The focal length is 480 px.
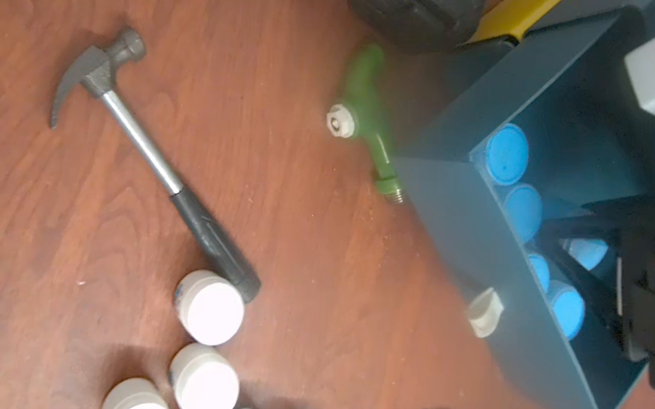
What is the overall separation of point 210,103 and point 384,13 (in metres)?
0.126

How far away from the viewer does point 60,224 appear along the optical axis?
26.3 cm

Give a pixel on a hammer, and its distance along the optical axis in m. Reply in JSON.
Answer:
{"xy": [138, 143], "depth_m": 0.270}

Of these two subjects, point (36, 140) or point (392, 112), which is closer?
point (36, 140)

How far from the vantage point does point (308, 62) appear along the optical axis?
1.077 feet

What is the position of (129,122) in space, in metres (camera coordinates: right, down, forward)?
(-0.114, -0.045, 0.266)

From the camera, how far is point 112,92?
258 mm

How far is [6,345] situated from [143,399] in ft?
0.255

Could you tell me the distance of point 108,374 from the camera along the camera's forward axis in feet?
0.936

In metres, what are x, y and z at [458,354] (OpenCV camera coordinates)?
(0.106, 0.114, 0.425)

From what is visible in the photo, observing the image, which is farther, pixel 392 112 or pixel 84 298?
pixel 392 112

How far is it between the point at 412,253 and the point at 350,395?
109 millimetres

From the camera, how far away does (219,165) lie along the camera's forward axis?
0.305m

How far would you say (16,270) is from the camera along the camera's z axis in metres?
0.255

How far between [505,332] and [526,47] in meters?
0.164

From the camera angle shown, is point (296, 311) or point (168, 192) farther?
point (296, 311)

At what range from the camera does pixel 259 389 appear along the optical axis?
33.6 centimetres

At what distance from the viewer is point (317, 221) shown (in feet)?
1.132

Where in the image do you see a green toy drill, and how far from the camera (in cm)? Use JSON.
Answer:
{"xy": [368, 112], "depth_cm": 33.3}
